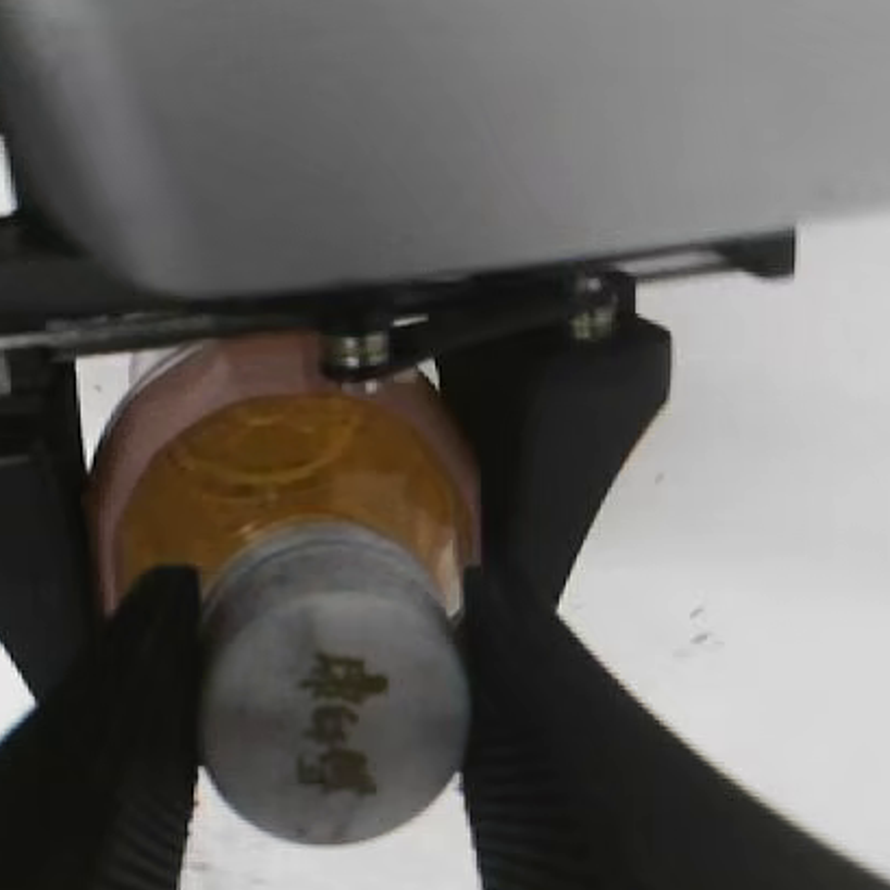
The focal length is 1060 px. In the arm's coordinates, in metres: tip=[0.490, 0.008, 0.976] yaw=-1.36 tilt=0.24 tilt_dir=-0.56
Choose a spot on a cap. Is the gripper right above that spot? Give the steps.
Cap: pixel (336, 699)
Spot straight below the gripper: (336, 654)
Gap right in the picture: about -0.002 m
Gap up in the picture: about 0.004 m
Picture right, in the arm's axes = (cos(yaw), sin(yaw)) = (cos(-1.36), sin(-1.36)) = (0.209, -0.978)
Picture up, in the arm's axes = (-sin(yaw), cos(yaw)) = (0.978, 0.209)
Move = gap right * picture right + gap up * picture up = -0.002 * (0.209, -0.978) + 0.004 * (0.978, 0.209) = (0.003, 0.003) m
Goal = tip + move = (0.490, 0.008) + (0.003, 0.003) = (0.493, 0.011) m
Distance to move = sqrt(0.003^2 + 0.003^2) = 0.004 m
Lined up (within 0.02 m)? 0.004 < 0.02, so yes
